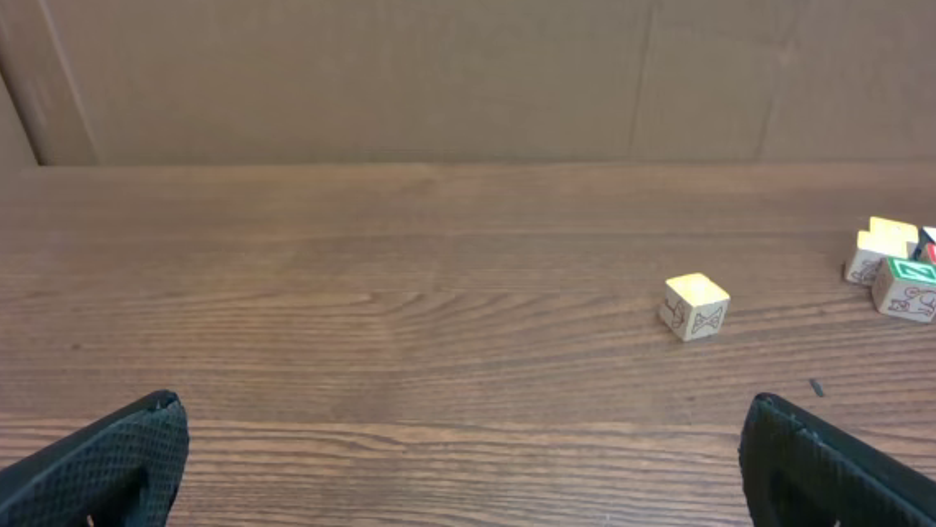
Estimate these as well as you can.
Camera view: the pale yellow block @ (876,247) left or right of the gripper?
right
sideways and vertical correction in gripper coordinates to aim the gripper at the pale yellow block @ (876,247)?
right: 30.7 cm, down: 10.8 cm
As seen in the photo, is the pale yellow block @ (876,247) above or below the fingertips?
above
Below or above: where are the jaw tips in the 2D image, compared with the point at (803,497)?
above
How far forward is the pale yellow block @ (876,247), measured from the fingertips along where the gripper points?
approx. 27.4 cm
